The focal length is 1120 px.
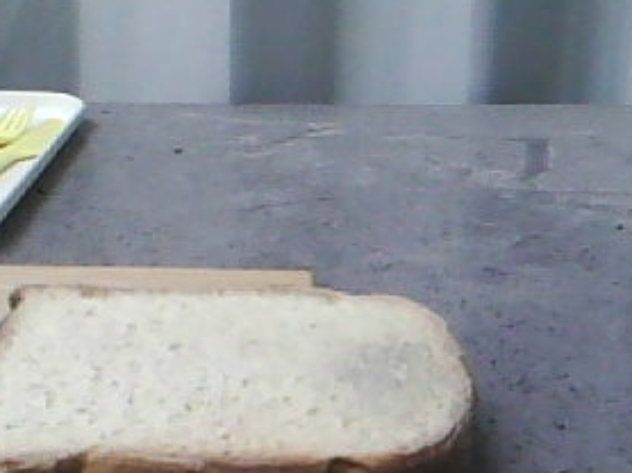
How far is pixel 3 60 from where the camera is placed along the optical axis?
0.768m

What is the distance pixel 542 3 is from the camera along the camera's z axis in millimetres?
761

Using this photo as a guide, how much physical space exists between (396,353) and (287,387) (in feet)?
0.121

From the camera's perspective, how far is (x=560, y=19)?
2.527ft

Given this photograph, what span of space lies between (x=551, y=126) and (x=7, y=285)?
15.56 inches

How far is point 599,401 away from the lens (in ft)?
1.183

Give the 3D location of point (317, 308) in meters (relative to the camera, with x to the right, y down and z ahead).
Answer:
(0.000, 0.022, 0.345)

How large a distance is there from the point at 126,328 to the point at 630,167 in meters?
0.368

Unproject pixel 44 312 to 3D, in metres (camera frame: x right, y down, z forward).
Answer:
(-0.083, 0.023, 0.340)

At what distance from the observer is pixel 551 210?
0.541 meters

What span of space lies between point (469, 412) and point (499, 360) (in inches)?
3.95

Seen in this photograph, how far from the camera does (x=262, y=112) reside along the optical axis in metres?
0.725

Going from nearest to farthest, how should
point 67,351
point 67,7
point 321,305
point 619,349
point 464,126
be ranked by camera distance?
point 67,351
point 321,305
point 619,349
point 464,126
point 67,7

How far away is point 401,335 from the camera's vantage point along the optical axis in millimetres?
329

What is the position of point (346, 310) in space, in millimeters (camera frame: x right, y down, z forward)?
(9, 23, 343)

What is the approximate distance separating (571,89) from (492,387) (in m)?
0.451

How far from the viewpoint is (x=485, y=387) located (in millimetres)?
369

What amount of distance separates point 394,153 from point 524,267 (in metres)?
0.180

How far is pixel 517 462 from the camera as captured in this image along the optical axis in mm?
325

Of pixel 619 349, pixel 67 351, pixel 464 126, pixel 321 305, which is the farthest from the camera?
pixel 464 126

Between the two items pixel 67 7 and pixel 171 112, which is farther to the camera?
pixel 67 7

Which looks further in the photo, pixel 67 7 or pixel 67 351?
pixel 67 7
